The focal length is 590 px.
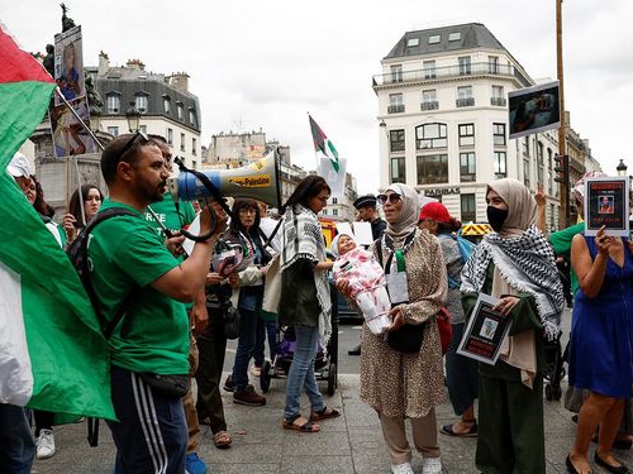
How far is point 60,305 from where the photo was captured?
2.15 meters

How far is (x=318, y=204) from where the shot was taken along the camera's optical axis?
493 centimetres

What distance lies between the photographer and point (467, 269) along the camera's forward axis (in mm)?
3813

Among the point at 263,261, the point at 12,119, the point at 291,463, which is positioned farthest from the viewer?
the point at 263,261

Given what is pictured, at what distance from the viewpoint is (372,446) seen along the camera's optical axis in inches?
172

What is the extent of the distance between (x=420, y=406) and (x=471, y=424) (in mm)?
1322

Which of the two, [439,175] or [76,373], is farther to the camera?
[439,175]

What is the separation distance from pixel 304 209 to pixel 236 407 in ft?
6.64

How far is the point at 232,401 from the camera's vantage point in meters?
5.73

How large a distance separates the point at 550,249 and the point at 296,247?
209cm

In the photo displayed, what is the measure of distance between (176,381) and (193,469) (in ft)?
6.12

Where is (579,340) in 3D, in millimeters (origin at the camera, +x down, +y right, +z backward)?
(676, 1710, -3737)

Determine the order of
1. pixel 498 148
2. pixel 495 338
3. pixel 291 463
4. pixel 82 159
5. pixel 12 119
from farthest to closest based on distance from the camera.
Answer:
pixel 498 148, pixel 82 159, pixel 291 463, pixel 495 338, pixel 12 119

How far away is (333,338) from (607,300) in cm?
304

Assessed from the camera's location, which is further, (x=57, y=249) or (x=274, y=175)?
(x=274, y=175)

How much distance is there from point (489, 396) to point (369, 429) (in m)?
1.57

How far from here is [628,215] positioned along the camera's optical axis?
132 inches

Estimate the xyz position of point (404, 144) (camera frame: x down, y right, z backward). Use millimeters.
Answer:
(-8952, 8531, -56463)

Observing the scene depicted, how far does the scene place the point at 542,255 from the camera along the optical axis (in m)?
3.43

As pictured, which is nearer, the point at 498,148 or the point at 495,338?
the point at 495,338

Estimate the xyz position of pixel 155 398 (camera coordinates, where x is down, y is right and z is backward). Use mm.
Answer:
(626, -622, -2307)

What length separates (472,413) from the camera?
15.5 ft

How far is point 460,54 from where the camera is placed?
189 ft
